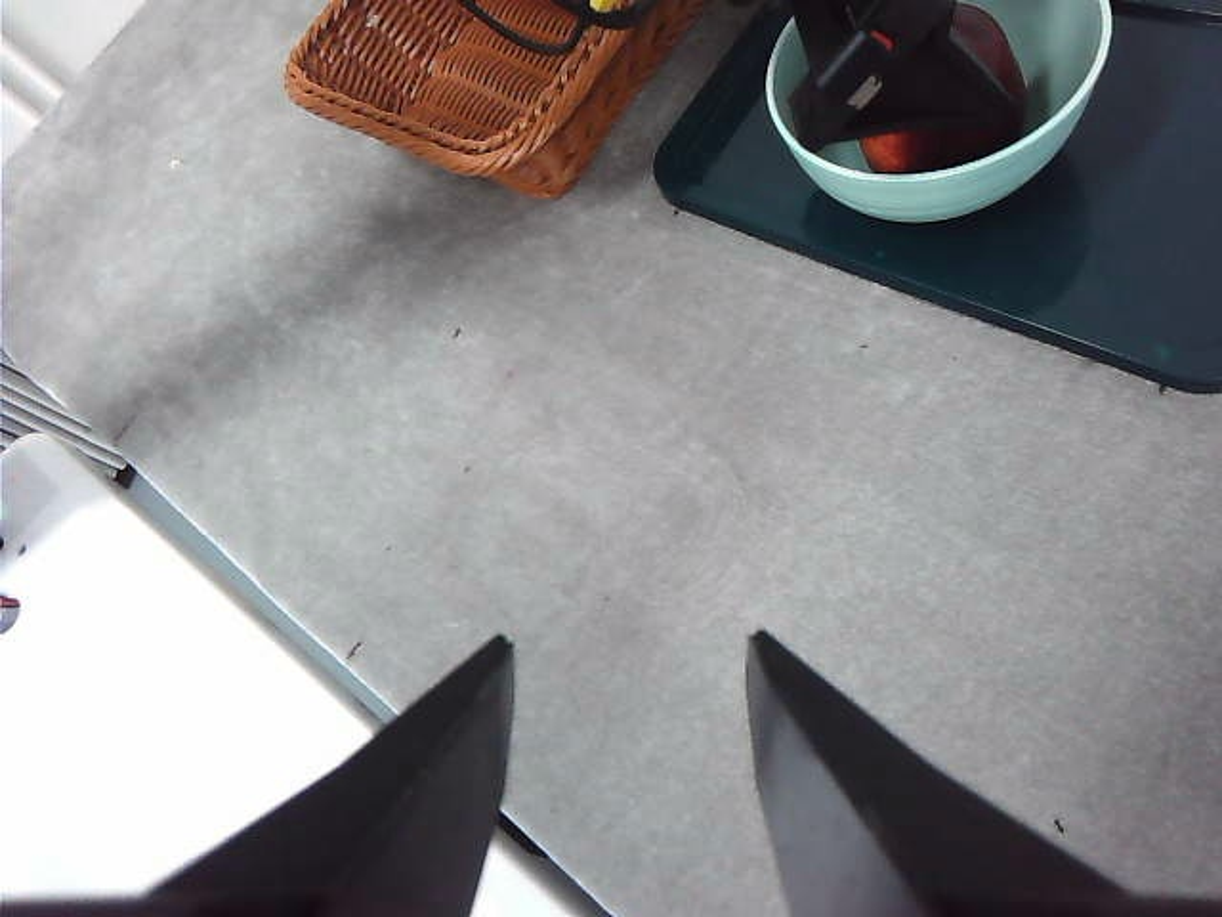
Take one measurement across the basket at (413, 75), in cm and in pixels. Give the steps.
Real size: about 17.7 cm
Opposite edges: (293, 98), (631, 98)
Size in pixels = 631 - 293 = 338 px
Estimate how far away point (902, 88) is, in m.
0.311
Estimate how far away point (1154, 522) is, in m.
0.282
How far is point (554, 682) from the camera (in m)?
0.334
